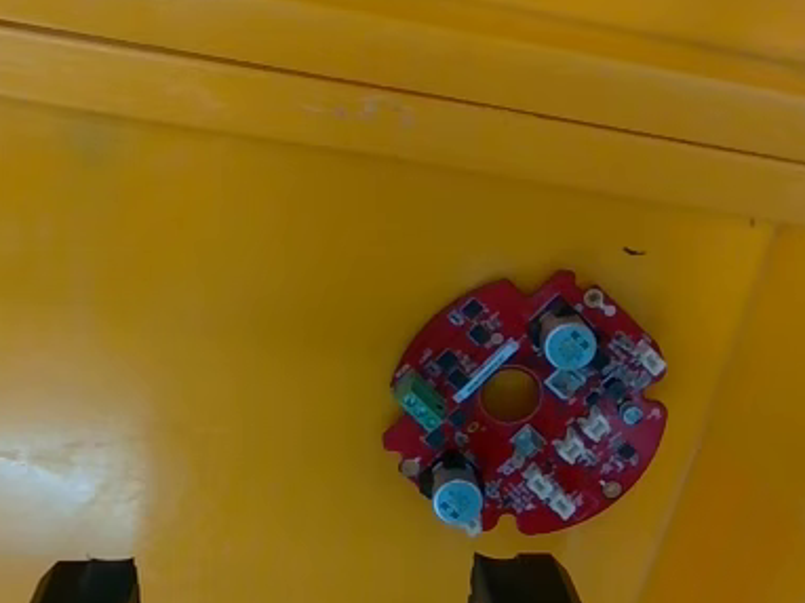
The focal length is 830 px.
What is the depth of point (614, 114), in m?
0.189
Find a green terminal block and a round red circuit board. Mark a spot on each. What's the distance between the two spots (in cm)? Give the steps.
Green terminal block: at (414, 393), depth ~ 26.3 cm
Round red circuit board: at (588, 420), depth ~ 27.4 cm
Offset across the image ~ 6.1 cm
Depth offset = 27.4 - 26.3 = 1.1 cm
Straight-line distance = sqrt(offset across the image**2 + depth offset**2) = sqrt(6.1**2 + 1.1**2) = 6.2 cm
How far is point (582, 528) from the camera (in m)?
0.304
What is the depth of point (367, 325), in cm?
27.3
